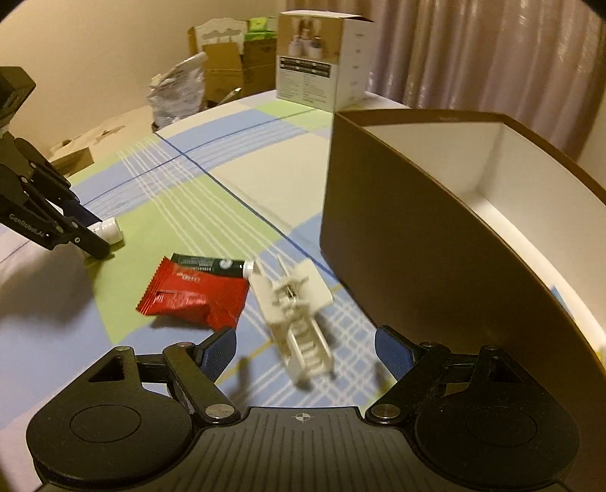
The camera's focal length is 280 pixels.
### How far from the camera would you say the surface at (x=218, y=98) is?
Seen from the camera, the surface at (x=218, y=98) lies at a depth of 41.3in.

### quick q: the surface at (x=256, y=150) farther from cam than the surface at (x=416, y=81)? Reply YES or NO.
NO

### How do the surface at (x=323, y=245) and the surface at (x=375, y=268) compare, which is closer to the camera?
In this photo, of the surface at (x=323, y=245) and the surface at (x=375, y=268), the one closer to the camera is the surface at (x=375, y=268).

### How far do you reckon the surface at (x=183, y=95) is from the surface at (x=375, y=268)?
The Euclidean distance from the surface at (x=183, y=95) to the surface at (x=375, y=268) measures 45.9in.

